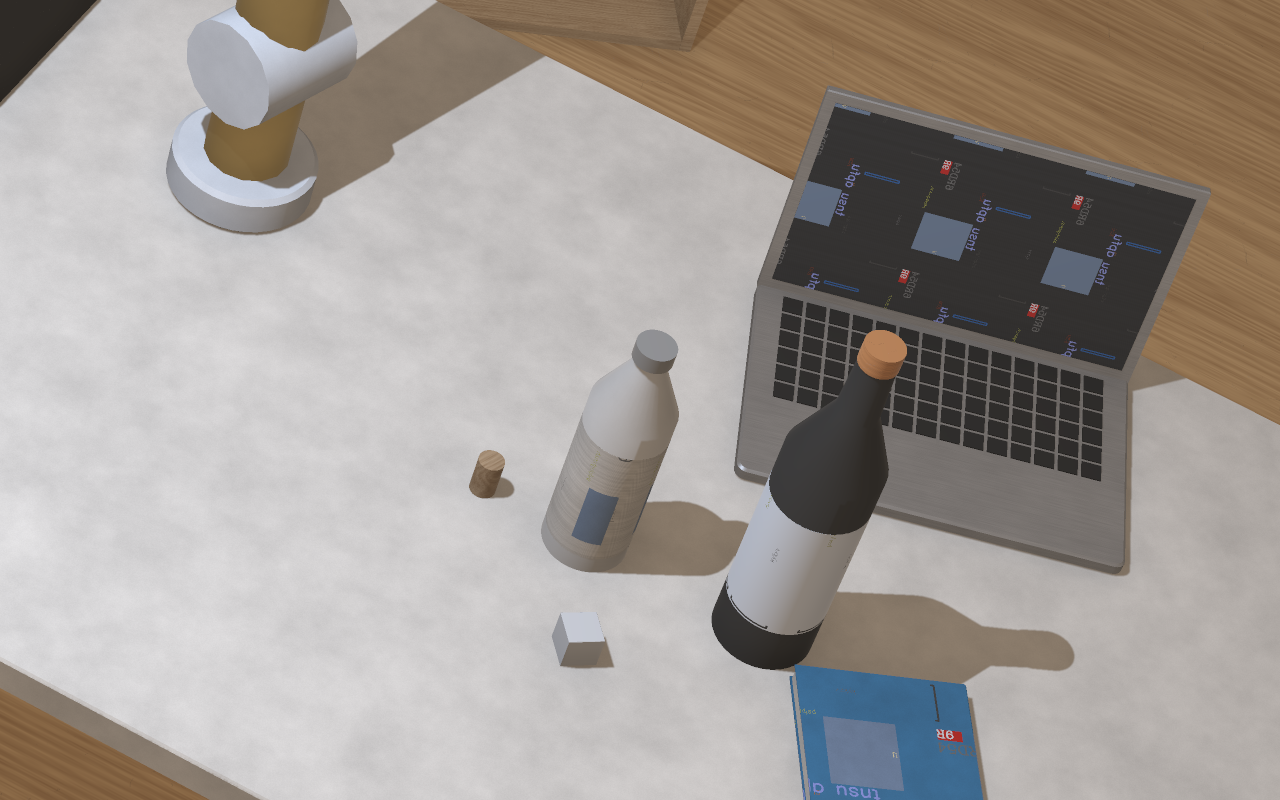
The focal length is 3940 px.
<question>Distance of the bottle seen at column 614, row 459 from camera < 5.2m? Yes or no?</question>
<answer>yes</answer>
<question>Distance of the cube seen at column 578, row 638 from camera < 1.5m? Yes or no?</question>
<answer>no</answer>
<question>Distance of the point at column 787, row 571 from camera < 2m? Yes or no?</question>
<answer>no</answer>
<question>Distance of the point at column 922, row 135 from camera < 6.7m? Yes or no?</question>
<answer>yes</answer>
